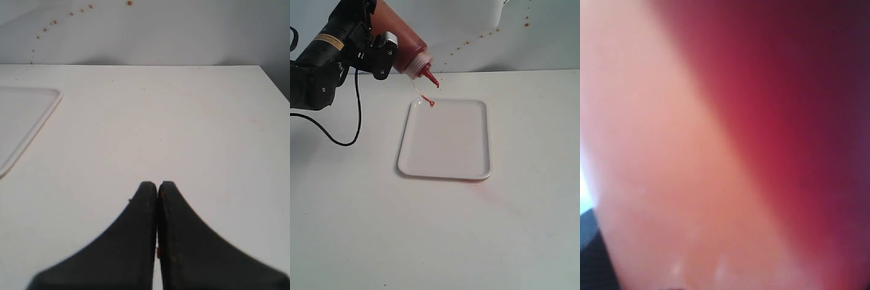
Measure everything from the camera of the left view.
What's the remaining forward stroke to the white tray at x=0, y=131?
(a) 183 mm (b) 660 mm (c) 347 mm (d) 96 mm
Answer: c
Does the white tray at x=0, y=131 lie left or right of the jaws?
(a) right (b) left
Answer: b
